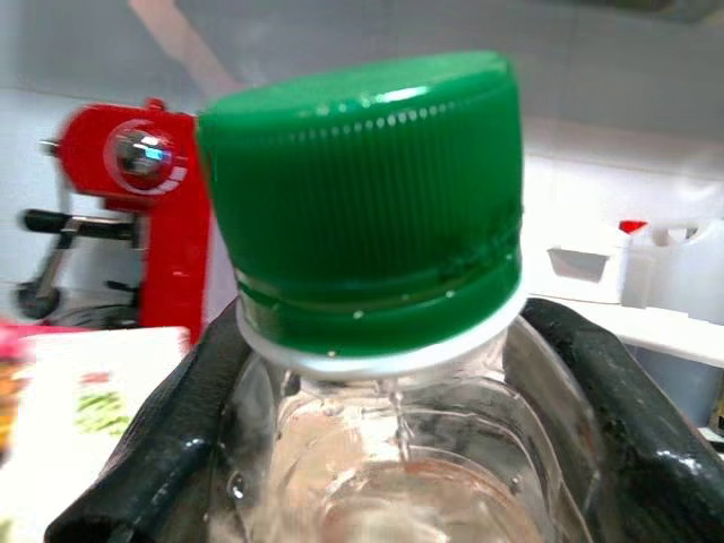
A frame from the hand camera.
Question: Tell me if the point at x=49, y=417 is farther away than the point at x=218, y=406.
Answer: Yes

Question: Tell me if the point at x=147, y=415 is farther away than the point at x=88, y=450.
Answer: No

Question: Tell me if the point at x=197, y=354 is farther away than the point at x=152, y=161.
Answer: No

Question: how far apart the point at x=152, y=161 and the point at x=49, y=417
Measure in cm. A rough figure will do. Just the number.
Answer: 33

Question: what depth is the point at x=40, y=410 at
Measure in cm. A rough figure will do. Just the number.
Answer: 19

